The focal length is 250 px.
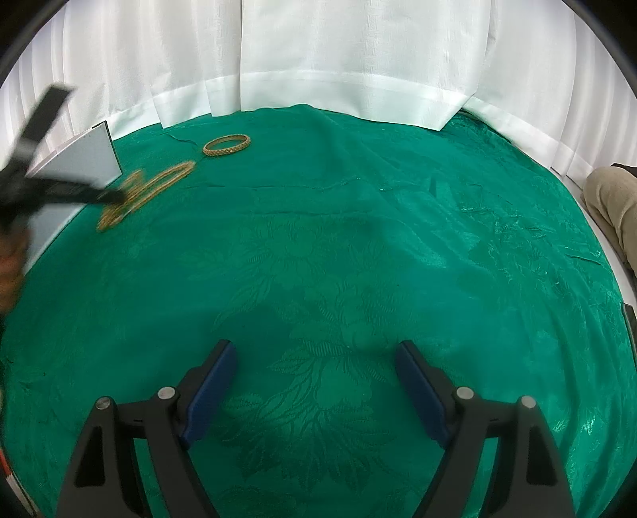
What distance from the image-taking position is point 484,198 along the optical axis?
7.82 inches

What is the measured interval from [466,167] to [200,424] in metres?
0.35

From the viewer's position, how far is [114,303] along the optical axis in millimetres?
127

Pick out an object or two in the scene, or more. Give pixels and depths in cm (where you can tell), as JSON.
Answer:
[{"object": "necklace", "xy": [151, 187]}, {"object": "bangle", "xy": [226, 145]}, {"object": "green cloth", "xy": [358, 238], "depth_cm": 15.8}]

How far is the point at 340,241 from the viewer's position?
0.514 ft

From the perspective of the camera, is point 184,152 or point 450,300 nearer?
point 450,300

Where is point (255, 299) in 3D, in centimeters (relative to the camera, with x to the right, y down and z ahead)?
(-3.2, 1.4, 13.0)

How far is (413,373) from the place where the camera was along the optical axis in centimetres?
8.6

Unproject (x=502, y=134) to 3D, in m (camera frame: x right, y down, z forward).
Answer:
(0.451, -0.335, 0.384)

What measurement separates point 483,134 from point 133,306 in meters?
0.63

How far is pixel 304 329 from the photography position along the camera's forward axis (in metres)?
0.12

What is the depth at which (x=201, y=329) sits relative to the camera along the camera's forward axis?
0.386 feet

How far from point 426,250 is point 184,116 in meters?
0.57

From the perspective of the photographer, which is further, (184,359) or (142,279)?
(142,279)

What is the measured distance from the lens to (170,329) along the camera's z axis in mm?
117

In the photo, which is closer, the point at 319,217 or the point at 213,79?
the point at 319,217

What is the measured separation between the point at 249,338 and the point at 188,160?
0.888ft

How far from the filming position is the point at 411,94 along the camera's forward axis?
0.31 meters
